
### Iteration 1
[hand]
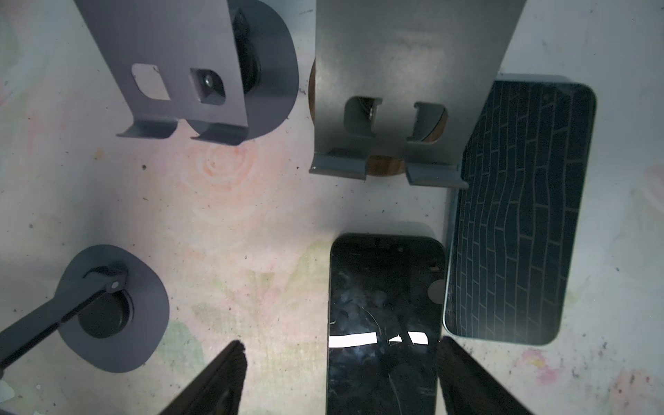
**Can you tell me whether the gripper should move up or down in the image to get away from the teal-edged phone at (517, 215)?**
down

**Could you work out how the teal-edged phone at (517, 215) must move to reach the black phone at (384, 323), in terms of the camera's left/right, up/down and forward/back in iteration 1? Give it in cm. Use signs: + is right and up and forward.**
(-8, -7, +1)


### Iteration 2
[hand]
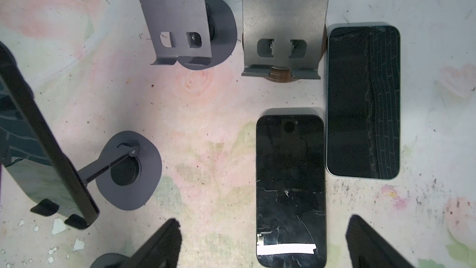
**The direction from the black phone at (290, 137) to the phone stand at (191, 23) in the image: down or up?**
up

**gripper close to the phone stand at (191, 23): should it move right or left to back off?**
right

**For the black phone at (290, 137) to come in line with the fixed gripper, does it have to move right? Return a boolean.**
False

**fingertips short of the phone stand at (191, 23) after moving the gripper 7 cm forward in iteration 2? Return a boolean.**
True

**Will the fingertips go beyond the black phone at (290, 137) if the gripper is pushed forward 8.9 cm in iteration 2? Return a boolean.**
False

